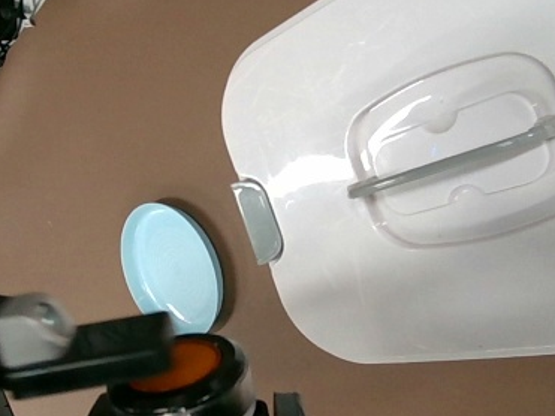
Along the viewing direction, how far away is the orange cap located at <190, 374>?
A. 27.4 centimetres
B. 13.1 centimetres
B. 13.1 centimetres
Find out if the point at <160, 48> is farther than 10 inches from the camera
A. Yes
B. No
A. Yes
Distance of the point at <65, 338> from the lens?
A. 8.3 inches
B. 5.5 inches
B. 5.5 inches
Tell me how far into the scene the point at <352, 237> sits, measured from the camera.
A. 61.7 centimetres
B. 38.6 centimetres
B. 38.6 centimetres
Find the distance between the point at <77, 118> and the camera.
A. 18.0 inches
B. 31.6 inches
B. 31.6 inches
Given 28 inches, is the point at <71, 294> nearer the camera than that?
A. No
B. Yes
A. No
